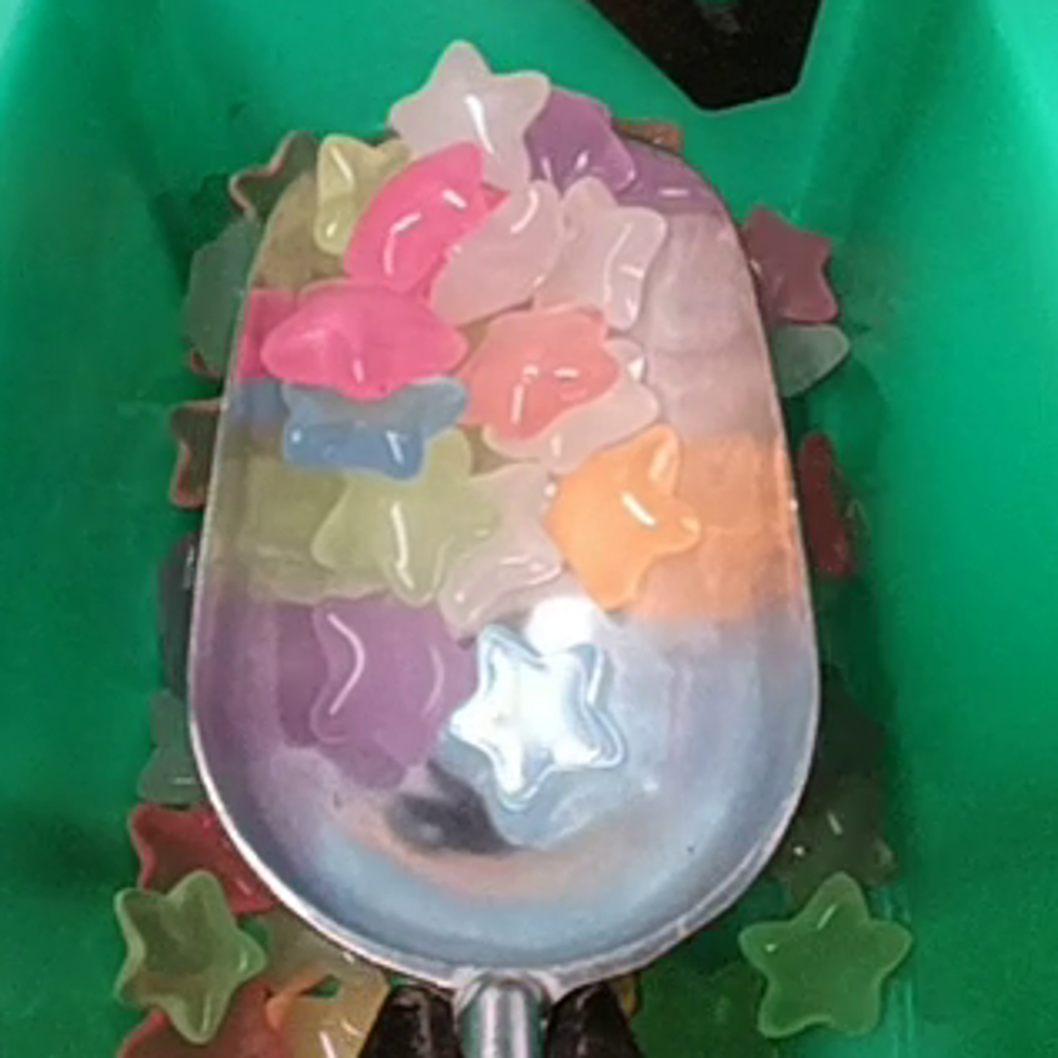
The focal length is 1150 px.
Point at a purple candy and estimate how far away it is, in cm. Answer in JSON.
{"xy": [572, 141], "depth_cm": 13.8}
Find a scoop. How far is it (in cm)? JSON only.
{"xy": [505, 685], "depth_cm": 10.8}
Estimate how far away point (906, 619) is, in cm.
14.0
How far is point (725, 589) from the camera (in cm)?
11.1
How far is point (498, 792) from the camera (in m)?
0.103
